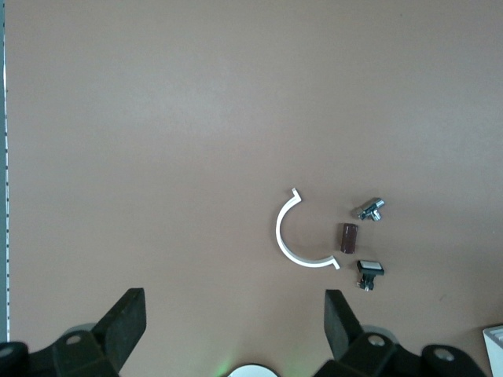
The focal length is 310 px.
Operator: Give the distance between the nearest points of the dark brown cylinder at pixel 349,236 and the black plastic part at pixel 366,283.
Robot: around 3.0 cm
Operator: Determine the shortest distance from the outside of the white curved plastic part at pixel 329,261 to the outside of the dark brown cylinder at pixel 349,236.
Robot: around 2.2 cm
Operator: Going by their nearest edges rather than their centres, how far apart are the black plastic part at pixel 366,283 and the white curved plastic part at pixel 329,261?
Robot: around 4.3 cm
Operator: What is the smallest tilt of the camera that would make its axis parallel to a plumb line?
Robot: around 10 degrees
